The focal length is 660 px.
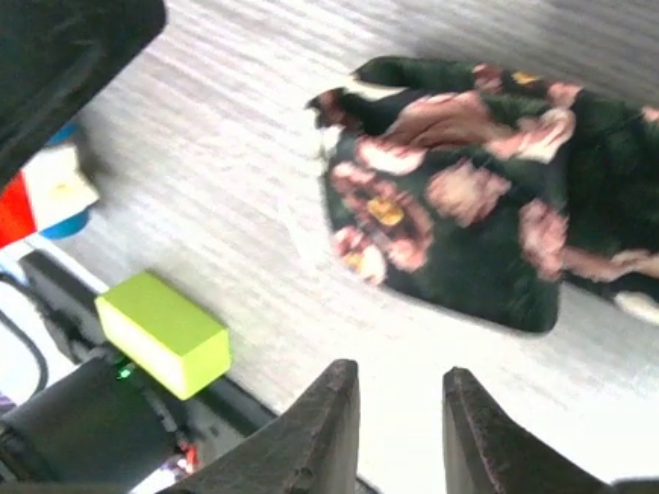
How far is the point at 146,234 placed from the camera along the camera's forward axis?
272 millimetres

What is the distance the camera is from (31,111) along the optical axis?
0.275 feet

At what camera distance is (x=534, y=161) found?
94mm

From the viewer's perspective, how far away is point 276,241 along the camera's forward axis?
210 mm

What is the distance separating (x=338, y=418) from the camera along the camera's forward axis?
0.362 feet

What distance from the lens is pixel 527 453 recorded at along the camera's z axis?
3.38 inches

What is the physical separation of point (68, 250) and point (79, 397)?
0.078 m

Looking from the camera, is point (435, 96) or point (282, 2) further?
point (282, 2)

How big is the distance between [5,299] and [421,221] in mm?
379

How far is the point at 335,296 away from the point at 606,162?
0.110 metres

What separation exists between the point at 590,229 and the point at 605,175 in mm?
12

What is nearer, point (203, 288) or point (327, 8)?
point (327, 8)

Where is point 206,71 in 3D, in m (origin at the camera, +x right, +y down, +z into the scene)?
(-0.033, -0.048, 0.193)

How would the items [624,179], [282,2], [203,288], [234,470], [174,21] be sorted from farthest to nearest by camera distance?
[203,288] → [174,21] → [282,2] → [624,179] → [234,470]

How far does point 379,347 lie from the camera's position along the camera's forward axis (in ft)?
0.656

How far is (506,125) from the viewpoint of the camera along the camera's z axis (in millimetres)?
106

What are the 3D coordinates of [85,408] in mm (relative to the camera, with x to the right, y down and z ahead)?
(-107, 72, 300)

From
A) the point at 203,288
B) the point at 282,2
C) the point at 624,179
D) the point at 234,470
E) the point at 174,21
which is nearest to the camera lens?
the point at 234,470

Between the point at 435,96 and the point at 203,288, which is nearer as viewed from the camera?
the point at 435,96

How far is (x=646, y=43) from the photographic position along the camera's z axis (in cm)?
10.6

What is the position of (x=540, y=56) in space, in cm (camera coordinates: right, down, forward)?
(3.9, -3.5, 12.0)

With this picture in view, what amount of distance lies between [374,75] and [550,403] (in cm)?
9.2
